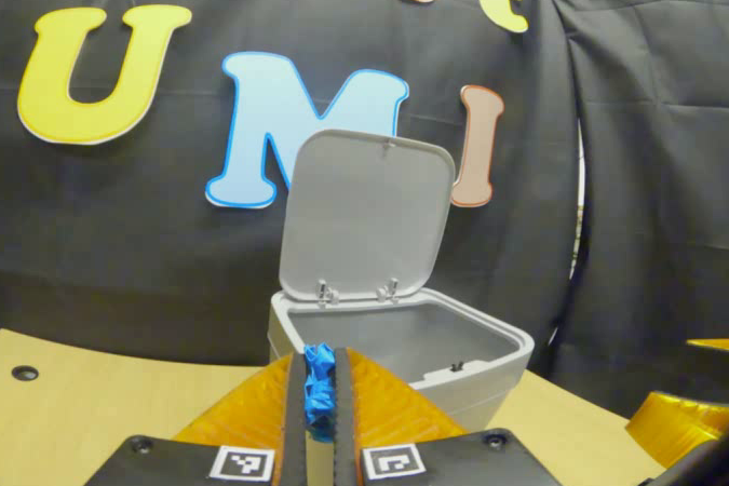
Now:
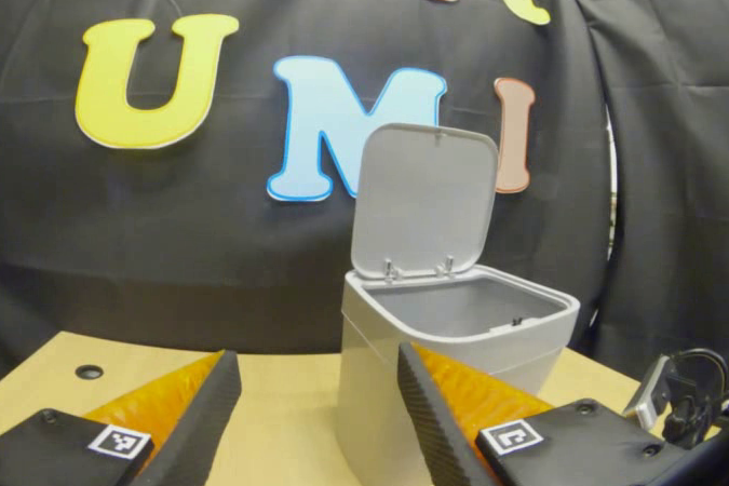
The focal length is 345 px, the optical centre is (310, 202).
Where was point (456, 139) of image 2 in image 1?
[405, 150]
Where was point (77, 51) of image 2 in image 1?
[28, 39]
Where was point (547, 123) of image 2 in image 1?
[514, 136]
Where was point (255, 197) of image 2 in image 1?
[194, 200]
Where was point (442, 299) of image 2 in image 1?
[380, 326]
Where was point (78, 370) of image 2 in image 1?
[14, 371]
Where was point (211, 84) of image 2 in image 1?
[154, 79]
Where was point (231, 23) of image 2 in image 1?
[184, 14]
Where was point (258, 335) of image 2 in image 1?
[196, 344]
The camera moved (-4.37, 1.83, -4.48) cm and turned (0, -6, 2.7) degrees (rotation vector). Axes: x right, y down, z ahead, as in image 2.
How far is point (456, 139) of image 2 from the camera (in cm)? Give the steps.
Same point in image 1: (405, 150)
Lens distortion: too large to triangulate
Estimated depth ≈ 44.7 cm
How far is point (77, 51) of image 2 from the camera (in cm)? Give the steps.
Same point in image 1: (28, 39)
Lens distortion: too large to triangulate
Estimated depth ≈ 64.8 cm
